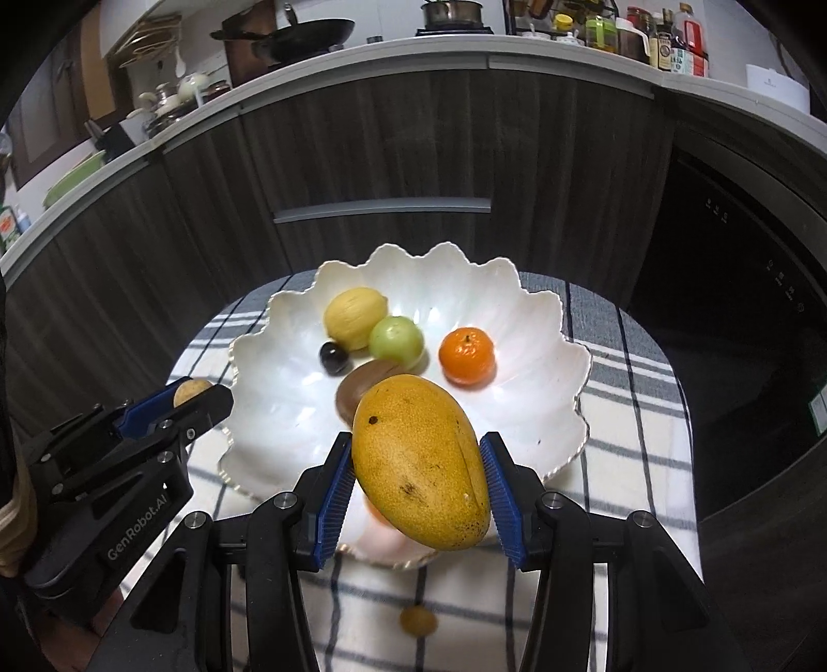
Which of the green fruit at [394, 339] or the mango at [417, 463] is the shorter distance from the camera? mango
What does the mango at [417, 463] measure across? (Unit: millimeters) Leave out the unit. 42
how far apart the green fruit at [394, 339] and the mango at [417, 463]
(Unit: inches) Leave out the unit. 6.7
